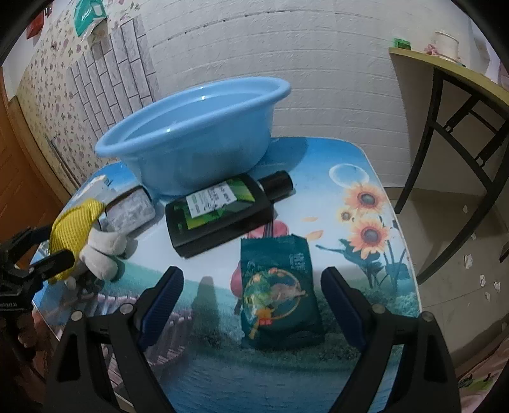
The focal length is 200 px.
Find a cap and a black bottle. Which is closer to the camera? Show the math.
Cap: at (278, 184), depth ~ 17.8 cm
Black bottle: at (216, 214), depth ~ 15.8 cm
Depths: 15.8 < 17.8
Answer: black bottle
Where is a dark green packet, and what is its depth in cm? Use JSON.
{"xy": [280, 316], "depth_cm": 10.6}
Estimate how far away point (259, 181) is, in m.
0.18
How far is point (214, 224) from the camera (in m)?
0.15
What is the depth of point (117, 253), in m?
0.15
